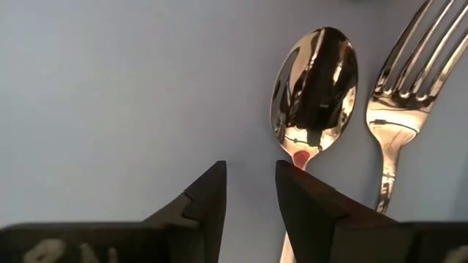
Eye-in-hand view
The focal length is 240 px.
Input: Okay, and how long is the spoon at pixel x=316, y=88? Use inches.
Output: 2.1
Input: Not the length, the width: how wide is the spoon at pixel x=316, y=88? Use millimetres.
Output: 35
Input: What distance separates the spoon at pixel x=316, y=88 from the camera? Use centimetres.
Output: 10.0
